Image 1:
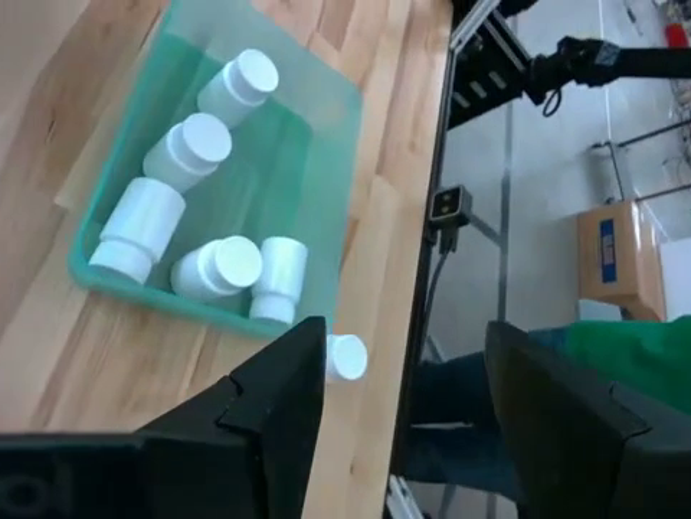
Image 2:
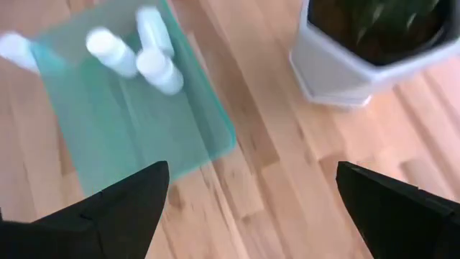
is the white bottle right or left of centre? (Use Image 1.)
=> left
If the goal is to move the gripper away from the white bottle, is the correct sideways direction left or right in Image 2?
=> right
